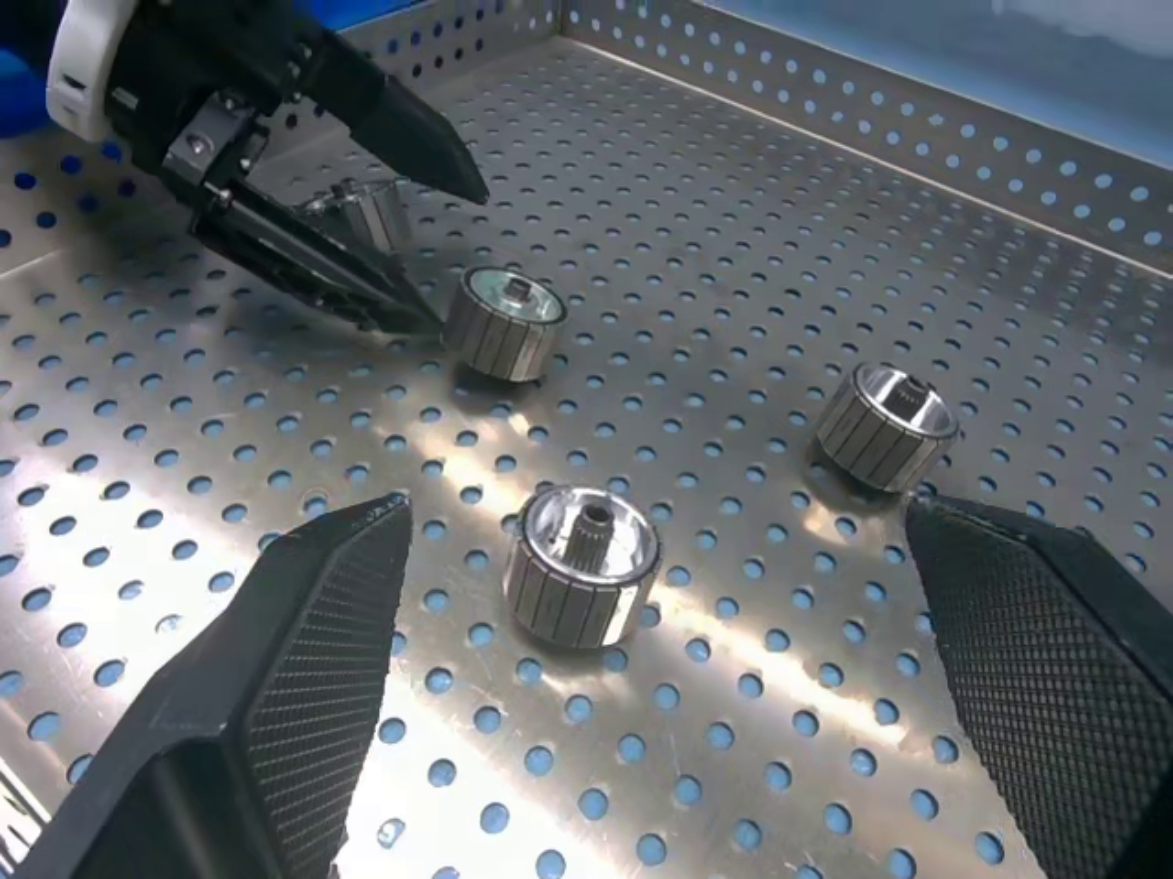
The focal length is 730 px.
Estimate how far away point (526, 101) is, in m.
0.392
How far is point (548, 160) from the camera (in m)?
0.354
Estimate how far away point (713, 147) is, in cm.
38.4
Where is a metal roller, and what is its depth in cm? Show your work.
Location: (583, 563)
Opposite edges: (513, 550), (649, 586)
Apparent size = √((649 - 513)² + (586 - 550)²) = 141 px
True size ≈ 3.4 cm
Distance from the camera = focal length × true size / apparent size = 730 × 3.4 / 141 = 17.6 cm
